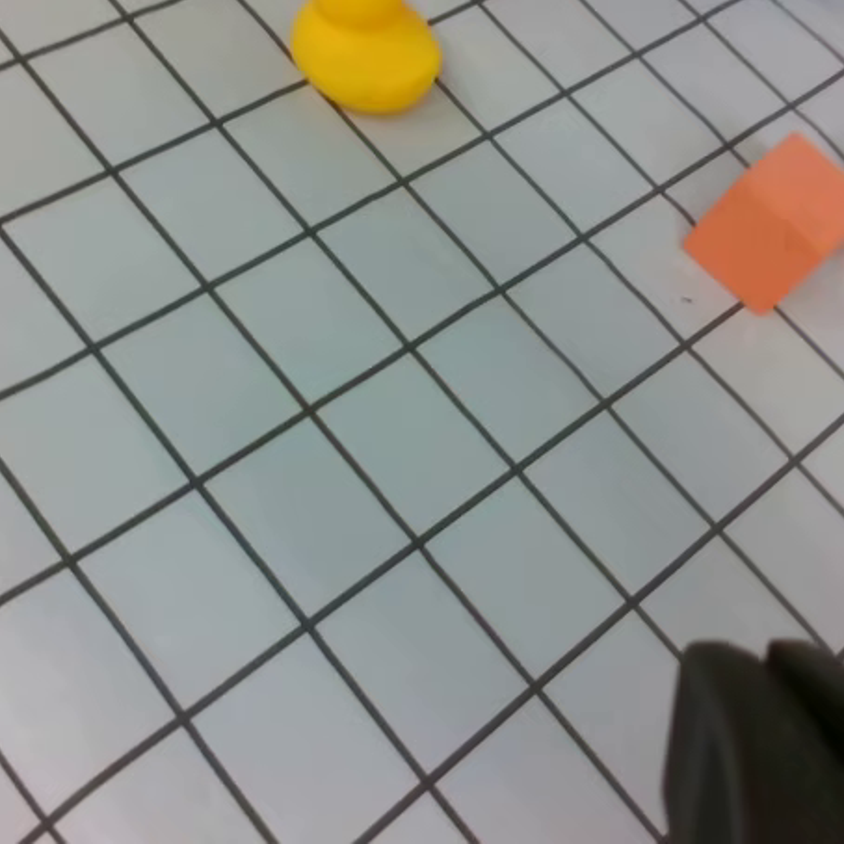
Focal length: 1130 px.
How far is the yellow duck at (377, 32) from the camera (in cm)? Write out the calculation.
Real size ≈ 4.5 cm
Edges: (292, 32), (430, 32)
Apparent size = 430 − 292 = 138 px
Distance = focal length × real size / apparent size = 1130 × 4.5 / 138 = 36.8 cm
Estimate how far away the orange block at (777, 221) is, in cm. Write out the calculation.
Real size ≈ 3.5 cm
Edges: (738, 182), (818, 262)
Apparent size = √((818 − 738)² + (262 − 182)²) = 113 px
Distance = focal length × real size / apparent size = 1130 × 3.5 / 113 = 35.0 cm
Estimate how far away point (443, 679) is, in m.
0.292
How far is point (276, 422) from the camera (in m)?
0.314
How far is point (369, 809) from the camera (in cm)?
27.2
